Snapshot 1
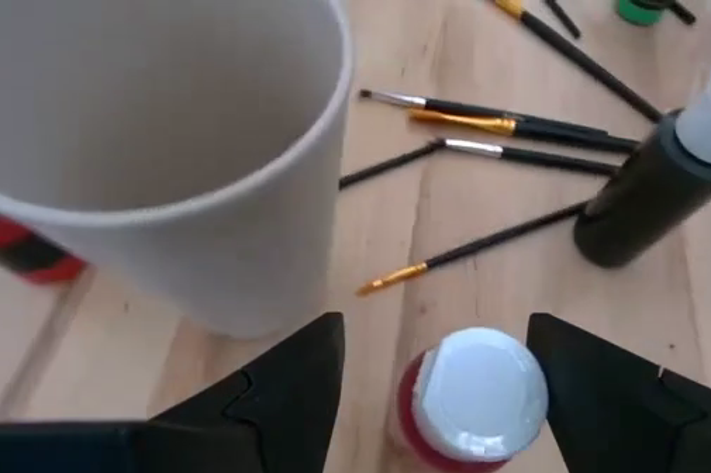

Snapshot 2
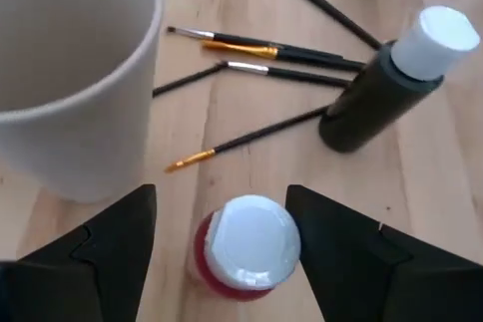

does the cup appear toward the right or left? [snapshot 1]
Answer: left
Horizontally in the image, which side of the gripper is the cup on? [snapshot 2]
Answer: left
